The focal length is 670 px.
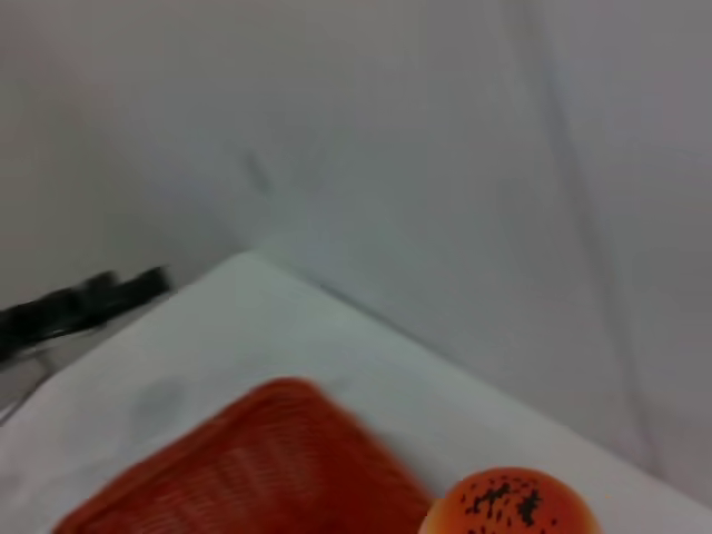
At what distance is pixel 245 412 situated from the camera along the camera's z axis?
49.0cm

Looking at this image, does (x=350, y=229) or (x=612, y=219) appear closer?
(x=612, y=219)

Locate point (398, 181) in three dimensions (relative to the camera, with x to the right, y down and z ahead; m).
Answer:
(0.023, -0.057, 0.440)

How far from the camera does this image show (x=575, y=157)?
0.968 feet

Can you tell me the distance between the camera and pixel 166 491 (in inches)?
18.47

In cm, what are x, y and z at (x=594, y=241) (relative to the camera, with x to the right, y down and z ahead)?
(11.0, -1.3, 32.1)

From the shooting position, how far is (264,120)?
0.546 metres

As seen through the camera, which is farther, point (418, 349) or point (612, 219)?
point (418, 349)

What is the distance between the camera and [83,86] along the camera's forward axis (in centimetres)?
88.4

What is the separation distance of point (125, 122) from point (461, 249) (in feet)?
1.901

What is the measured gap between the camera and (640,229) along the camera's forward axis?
29.3cm

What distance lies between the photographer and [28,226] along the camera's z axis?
3.535 feet

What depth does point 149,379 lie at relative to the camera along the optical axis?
0.711 meters

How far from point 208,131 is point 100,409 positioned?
0.306m

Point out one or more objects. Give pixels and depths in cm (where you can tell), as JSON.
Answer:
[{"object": "pastry", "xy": [511, 505]}, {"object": "basket", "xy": [255, 467], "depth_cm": 48.7}]

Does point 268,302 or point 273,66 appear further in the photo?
point 268,302

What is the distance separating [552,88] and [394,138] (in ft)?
0.470

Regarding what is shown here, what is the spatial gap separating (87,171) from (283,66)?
2.509 feet
